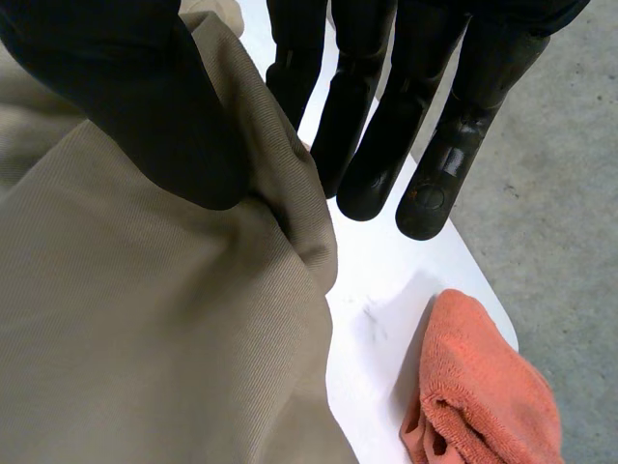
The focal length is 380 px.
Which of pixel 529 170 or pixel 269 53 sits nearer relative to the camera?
pixel 269 53

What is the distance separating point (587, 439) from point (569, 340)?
0.610 feet

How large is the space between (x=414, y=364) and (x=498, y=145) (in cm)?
40.9

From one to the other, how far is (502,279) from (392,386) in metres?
0.43

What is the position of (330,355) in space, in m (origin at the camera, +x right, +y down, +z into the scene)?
(0.019, 0.096, 0.288)

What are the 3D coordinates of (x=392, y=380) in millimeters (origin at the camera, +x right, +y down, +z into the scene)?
(75, 131, 328)

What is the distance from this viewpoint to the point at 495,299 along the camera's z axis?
650mm

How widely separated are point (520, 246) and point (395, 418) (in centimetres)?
44.3

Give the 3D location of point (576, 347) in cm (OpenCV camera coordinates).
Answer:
(44.8, 19.6, 62.1)

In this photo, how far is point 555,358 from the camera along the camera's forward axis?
2.107 feet

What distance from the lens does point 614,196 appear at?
54.3 centimetres

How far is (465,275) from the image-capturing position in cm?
59.0

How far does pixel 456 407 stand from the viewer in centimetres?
27.4

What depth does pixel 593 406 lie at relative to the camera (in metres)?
0.63

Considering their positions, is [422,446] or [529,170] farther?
[529,170]

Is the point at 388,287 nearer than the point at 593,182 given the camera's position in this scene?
Yes

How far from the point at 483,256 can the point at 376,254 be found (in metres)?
0.34

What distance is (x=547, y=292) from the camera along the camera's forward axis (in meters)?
0.62

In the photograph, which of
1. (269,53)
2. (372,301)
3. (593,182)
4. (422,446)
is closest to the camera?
(422,446)

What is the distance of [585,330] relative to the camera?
0.61 meters

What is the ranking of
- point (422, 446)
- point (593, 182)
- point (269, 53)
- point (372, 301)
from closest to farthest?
1. point (422, 446)
2. point (372, 301)
3. point (269, 53)
4. point (593, 182)

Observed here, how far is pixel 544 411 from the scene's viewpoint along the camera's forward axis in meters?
0.38

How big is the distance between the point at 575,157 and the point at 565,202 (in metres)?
0.07
